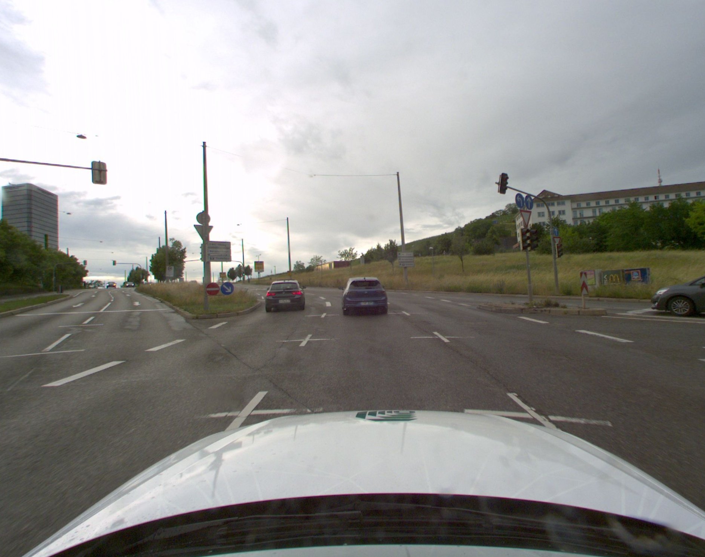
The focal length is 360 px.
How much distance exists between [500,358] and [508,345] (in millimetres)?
1087

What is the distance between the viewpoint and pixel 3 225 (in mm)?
52530

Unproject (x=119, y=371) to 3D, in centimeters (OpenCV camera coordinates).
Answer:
(-400, 158, 669)

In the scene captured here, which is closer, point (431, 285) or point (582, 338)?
point (582, 338)

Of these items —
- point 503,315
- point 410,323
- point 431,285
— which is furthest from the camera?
point 431,285

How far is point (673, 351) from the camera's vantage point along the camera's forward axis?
19.4ft

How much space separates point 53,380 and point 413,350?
612cm

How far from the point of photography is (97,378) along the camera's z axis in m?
6.29

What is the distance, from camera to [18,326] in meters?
13.9

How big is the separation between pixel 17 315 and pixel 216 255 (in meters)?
11.6

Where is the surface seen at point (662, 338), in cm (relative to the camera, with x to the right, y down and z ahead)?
(639, 121, 696)

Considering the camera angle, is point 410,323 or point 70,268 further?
point 70,268

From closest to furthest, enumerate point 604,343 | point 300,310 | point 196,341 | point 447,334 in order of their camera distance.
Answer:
point 604,343 → point 447,334 → point 196,341 → point 300,310

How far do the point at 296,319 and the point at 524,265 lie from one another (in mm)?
36383

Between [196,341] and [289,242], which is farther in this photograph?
[289,242]

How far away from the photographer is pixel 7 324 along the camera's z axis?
48.8 feet

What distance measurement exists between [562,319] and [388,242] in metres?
45.6

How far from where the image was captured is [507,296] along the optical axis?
22.6m

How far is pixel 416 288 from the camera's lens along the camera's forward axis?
32.0 m

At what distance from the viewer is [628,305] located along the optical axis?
14345 mm

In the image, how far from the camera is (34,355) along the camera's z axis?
839 cm

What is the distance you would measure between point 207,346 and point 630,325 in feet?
34.6

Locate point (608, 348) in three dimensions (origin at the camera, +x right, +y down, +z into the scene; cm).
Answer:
(473, 127, 634)
